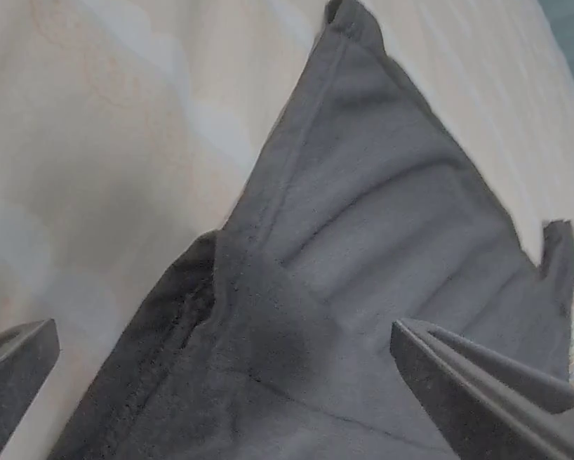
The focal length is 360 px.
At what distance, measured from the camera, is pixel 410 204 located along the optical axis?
0.200 metres

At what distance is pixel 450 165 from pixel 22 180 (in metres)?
0.239

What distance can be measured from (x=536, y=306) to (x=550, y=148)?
313mm

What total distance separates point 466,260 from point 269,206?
0.550 ft

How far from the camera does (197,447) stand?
0.113 metres

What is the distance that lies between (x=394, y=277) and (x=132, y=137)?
141mm

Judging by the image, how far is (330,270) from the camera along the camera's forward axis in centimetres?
15.7

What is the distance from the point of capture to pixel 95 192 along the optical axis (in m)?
0.100

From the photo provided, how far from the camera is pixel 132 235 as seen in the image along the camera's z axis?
0.108 meters

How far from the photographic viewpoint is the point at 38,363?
0.254 ft

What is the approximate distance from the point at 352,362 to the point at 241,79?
127 millimetres

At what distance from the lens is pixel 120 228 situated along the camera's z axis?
0.105 metres

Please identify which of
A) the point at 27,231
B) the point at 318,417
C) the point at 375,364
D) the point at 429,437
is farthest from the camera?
the point at 429,437

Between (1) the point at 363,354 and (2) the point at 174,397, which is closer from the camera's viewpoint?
(2) the point at 174,397

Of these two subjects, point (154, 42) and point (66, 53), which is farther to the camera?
point (154, 42)

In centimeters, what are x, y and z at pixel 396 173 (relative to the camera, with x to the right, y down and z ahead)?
(5.8, -2.8, 19.1)

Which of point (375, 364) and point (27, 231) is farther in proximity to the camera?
point (375, 364)

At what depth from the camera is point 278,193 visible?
0.467 feet

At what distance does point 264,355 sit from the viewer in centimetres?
13.3

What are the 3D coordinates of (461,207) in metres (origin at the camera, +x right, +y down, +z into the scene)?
(0.119, -0.012, 0.244)

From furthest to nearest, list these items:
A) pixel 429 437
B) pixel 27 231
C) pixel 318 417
pixel 429 437, pixel 318 417, pixel 27 231

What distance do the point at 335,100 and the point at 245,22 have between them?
0.056 meters

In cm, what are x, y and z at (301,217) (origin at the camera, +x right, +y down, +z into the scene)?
(0.6, -0.5, 14.8)
